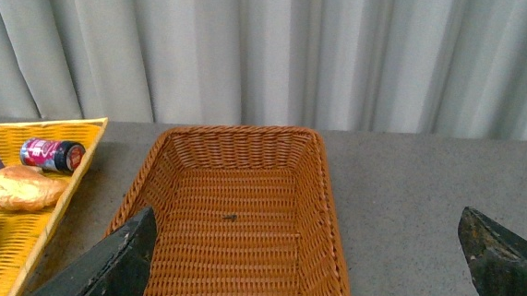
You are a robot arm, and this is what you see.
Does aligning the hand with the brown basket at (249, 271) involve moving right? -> nope
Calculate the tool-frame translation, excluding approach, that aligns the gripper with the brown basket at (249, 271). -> left: 31 mm; down: 263 mm
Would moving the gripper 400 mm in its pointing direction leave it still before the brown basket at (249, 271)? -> nope
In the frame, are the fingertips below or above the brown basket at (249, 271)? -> above
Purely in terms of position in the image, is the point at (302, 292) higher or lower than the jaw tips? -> lower
